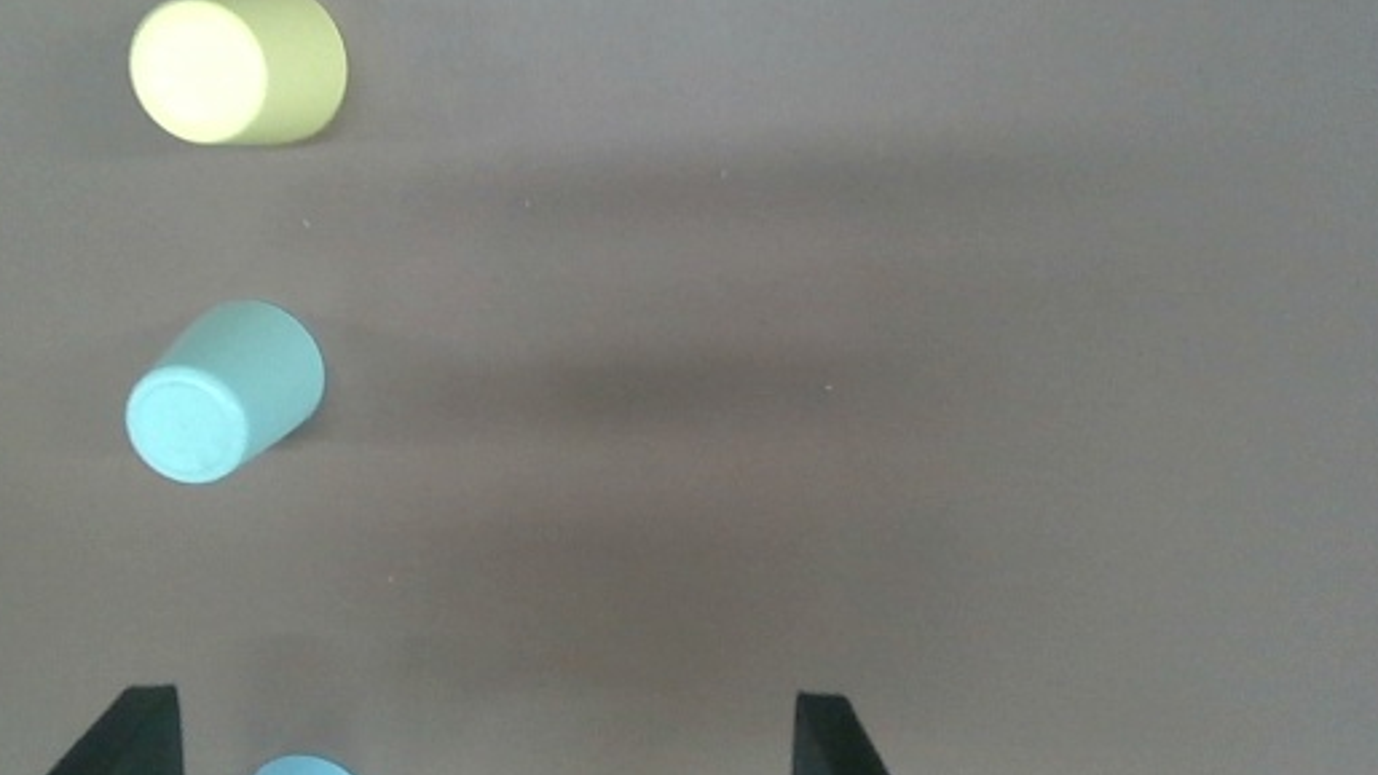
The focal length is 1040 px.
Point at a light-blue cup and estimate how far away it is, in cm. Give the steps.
Position in the image: (242, 376)
Edges: (141, 452), (304, 330)
Size in pixels = √((304 − 141)² + (452 − 330)²) = 204 px
True size ≈ 9.8 cm
Distance = focal length × true size ÷ size in pixels = 1040 × 9.8 ÷ 204 = 50.0 cm
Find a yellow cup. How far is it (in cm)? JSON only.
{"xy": [234, 65], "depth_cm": 41.3}
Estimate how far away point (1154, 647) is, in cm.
53.8
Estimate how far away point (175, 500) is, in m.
0.566
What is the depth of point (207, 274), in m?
0.527
